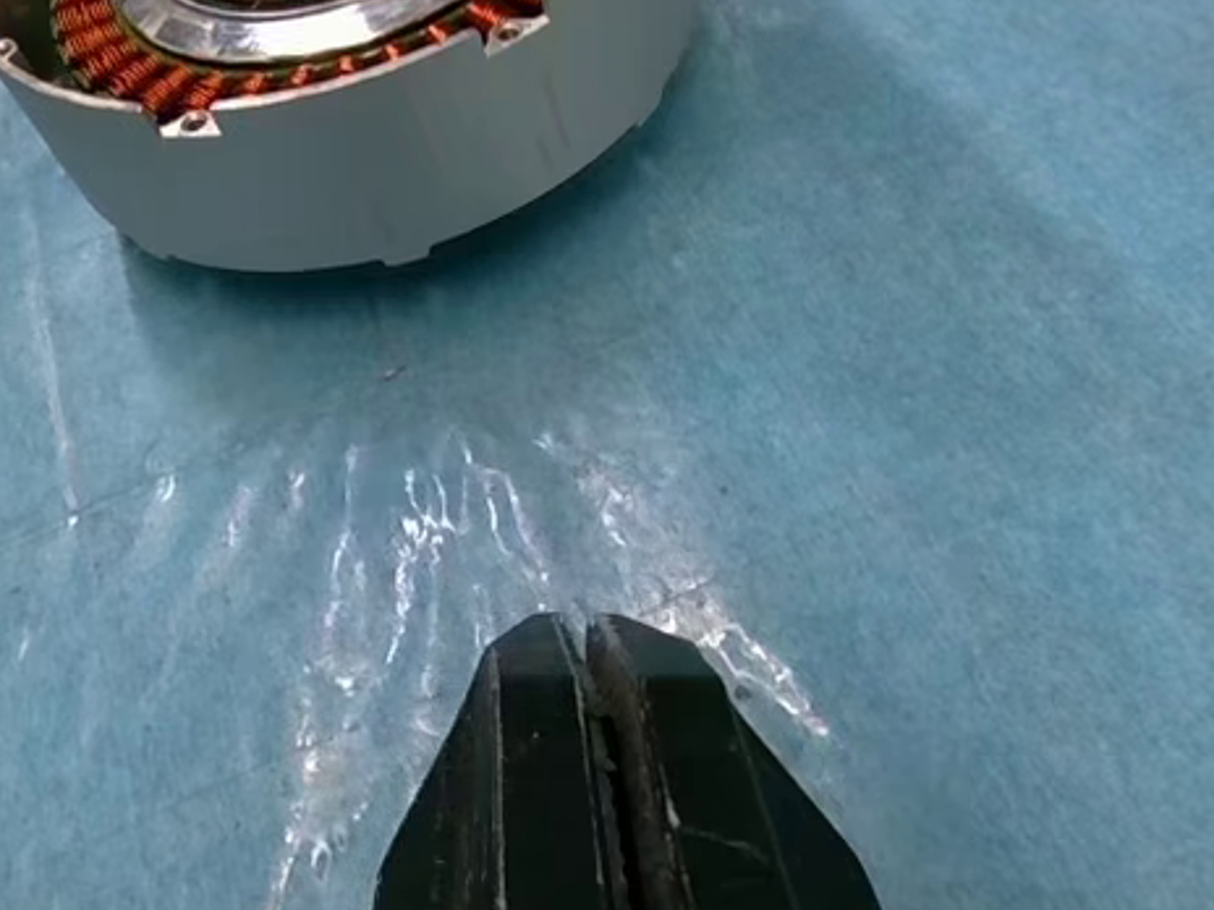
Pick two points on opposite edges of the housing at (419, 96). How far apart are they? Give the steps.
Actual span ≈ 7.5 cm
Opposite edges: (14, 96), (660, 96)
Apparent span = 660 − 14 = 646 px
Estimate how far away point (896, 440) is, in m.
0.11
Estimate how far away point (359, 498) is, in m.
0.12
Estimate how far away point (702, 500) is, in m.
0.11
